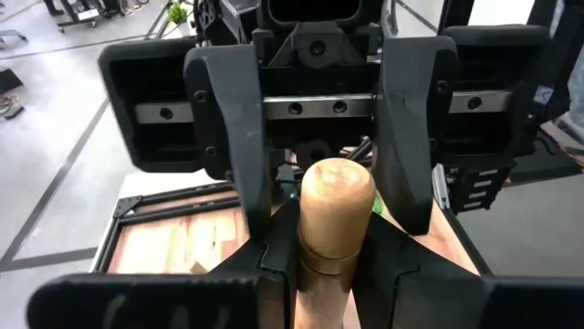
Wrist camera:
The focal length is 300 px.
In the actual world, the wooden handle located at (337, 219) is how far from the spot at (234, 214)?
(A) 230 millimetres
(B) 659 millimetres
(C) 136 millimetres
(D) 389 millimetres
B
What distance is the wooden handle located at (337, 219) from the camera at?
(A) 39 millimetres
(B) 62 millimetres
B
how far apart the spot at (187, 44) and the spot at (558, 217)
(A) 2009 millimetres
(B) 1299 millimetres
A
From the camera's viewpoint, is the spot at (473, 59) closer in than the spot at (234, 214)?
(A) Yes
(B) No
A
Find the depth of the spot at (558, 217).
(A) 3340 millimetres
(B) 2248 millimetres
(C) 1019 millimetres
(D) 1513 millimetres
D
